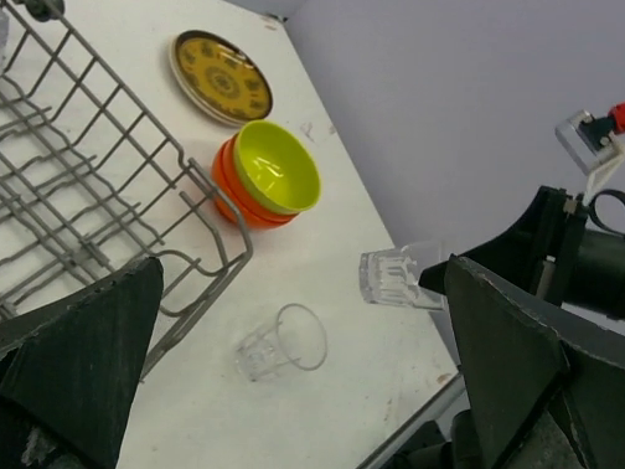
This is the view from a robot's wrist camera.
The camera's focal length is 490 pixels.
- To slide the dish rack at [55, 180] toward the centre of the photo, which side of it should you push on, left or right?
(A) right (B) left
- B
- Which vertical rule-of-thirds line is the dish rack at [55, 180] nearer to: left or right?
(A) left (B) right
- A
